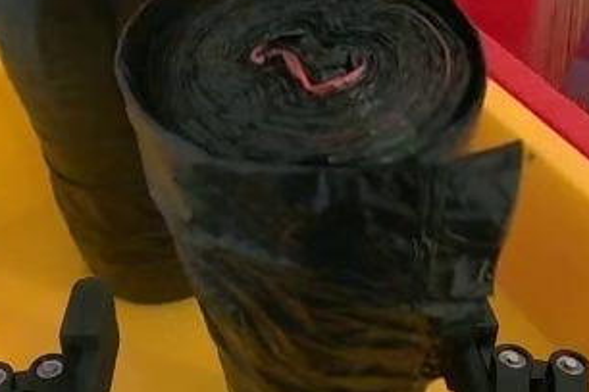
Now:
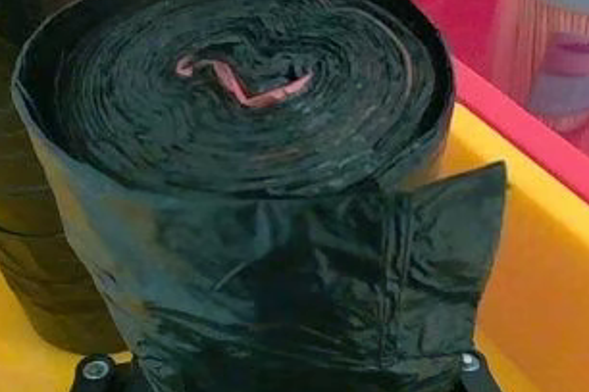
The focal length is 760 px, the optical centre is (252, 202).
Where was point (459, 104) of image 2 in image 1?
[496, 88]
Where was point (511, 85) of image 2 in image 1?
[547, 68]
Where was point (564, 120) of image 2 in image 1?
out of view
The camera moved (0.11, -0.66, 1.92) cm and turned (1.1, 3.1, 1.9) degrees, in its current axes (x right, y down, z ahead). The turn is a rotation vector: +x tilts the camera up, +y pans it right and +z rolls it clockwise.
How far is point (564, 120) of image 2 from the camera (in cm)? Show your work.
In image 1: out of view, so can't triangulate
Depth ≈ 28.4 cm
